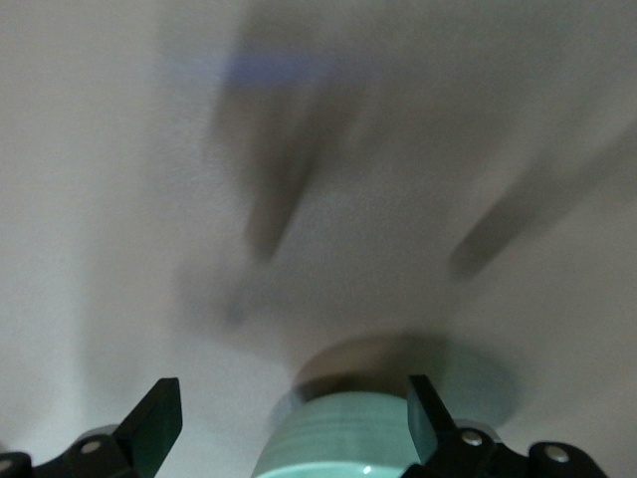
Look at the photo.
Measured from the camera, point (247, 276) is 18.4 centimeters away.
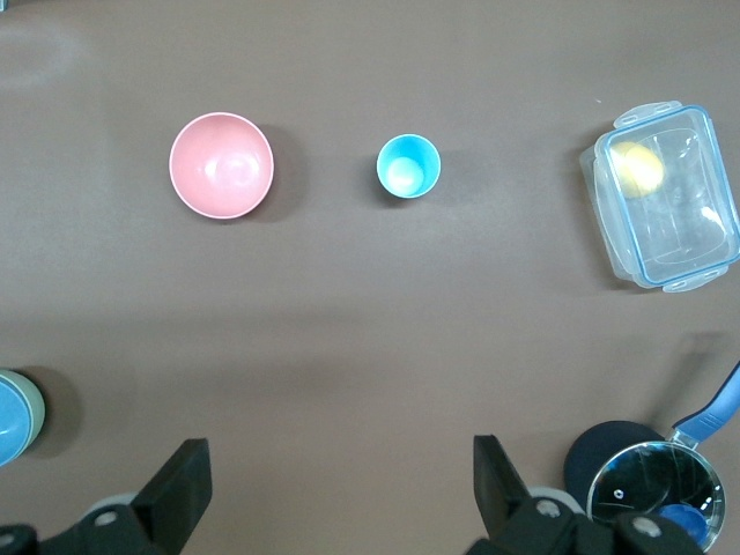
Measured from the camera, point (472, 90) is 61.2 centimeters away.
